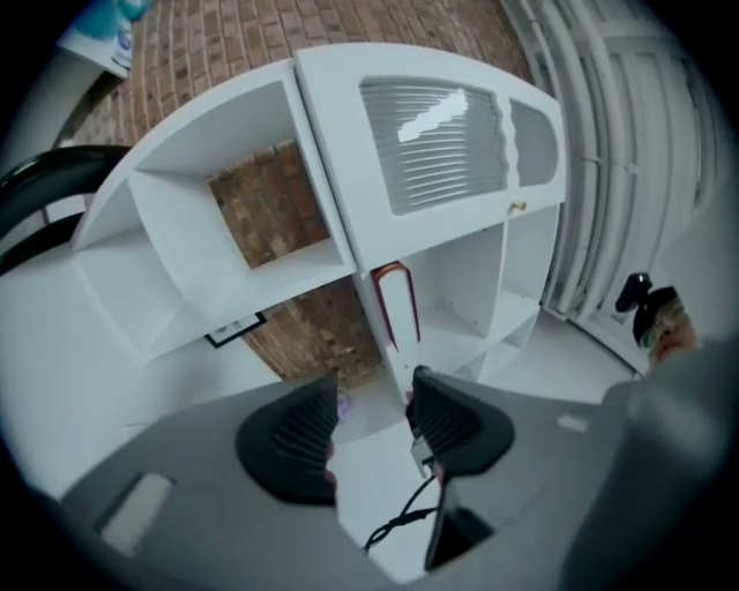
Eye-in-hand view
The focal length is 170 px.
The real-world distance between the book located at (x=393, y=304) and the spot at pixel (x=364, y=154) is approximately 20.7 cm.
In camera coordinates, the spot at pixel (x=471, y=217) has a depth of 25.2 cm.
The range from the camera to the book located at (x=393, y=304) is 26.6 cm.
